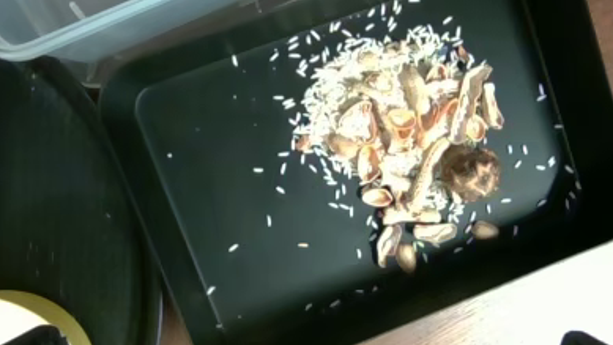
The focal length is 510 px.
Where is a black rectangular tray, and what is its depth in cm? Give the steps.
Pixel: (282, 303)
Opposite edges: (149, 239), (603, 73)
Apparent span = sqrt((603 - 149)**2 + (239 - 73)**2) = 483 px
True span ~ 27.6 cm
Distance from the camera = focal length * true span / apparent span = 510 * 27.6 / 483 = 29.1 cm
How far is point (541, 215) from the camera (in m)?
0.33
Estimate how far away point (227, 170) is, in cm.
30.9
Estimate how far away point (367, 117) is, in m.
0.31
